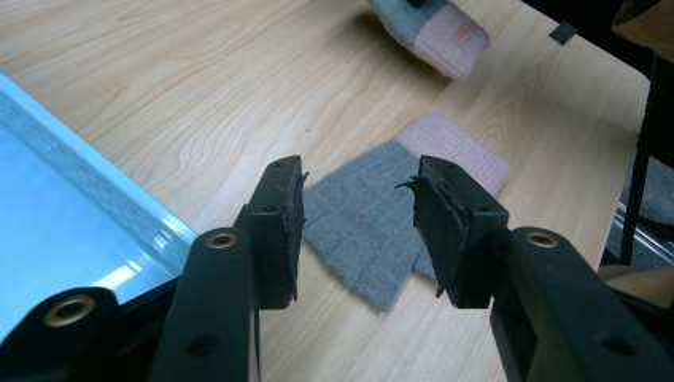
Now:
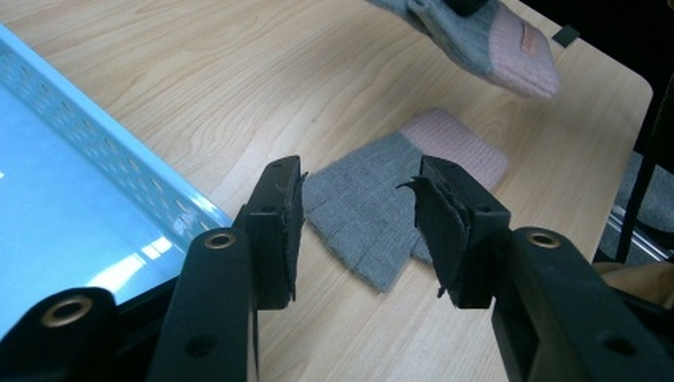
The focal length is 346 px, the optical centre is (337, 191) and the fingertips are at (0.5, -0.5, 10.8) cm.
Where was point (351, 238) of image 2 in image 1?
[349, 255]
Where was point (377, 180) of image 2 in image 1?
[375, 192]
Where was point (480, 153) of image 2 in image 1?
[481, 160]
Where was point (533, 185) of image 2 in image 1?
[535, 191]
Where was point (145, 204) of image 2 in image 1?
[129, 228]
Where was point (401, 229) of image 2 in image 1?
[401, 244]
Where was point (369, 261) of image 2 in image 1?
[369, 279]
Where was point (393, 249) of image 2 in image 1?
[393, 265]
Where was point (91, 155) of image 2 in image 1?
[71, 177]
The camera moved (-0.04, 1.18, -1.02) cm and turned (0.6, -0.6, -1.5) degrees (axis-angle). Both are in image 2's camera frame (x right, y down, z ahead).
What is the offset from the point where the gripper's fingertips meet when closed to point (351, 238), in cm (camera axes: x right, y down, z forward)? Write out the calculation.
Match in image 1: (349, 255)
Lens distortion: small
Corrected for the turn = (349, 255) rotated by (-0.6, 0.6, 1.5) degrees = (351, 259)
Parallax in y = 259 - 238 = 21 px
Pixels from centre = 259 - 191 = 68 px
Depth = (focal length × move down - pixels from centre × move ahead) / parallax = (346 × 1.18 - 68 × (-1.02)) / 21 = (408.28 - (-69.36)) / 21 = 477.64 / 21 = 22.7 cm
Right of the camera = (x - centre x) × depth / focal length = (351 - 337) × 22.7 / 346 = 0.9 cm
Down from the camera = (y - centre y) × depth / focal length = (238 - 191) × 22.7 / 346 = 3.1 cm
Offset = (right, down, depth) - fingertips = (0.9, 3.1, 22.7) - (0.5, -0.5, 10.8) = (0.4, 3.6, 11.9) cm
Between the fingers? no
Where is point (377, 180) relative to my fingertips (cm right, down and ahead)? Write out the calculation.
Match in image 1: (375, 192)
Lens distortion: small
Corrected for the turn = (375, 192) rotated by (-0.6, 0.6, 1.5) degrees = (379, 197)
Parallax in y = 197 - 180 = 17 px
Pixels from centre = 197 - 191 = 6 px
Depth = (focal length × move down - pixels from centre × move ahead) / parallax = (346 × 1.18 - 6 × (-1.02)) / 17 = (408.28 - (-6.12)) / 17 = 414.4 / 17 = 24.4 cm
Right of the camera = (x - centre x) × depth / focal length = (377 - 337) × 24.4 / 346 = 2.8 cm
Down from the camera = (y - centre y) × depth / focal length = (180 - 191) × 24.4 / 346 = -0.8 cm
Offset = (right, down, depth) - fingertips = (2.8, -0.8, 24.4) - (0.5, -0.5, 10.8) = (2.3, -0.3, 13.6) cm
Between the fingers? no
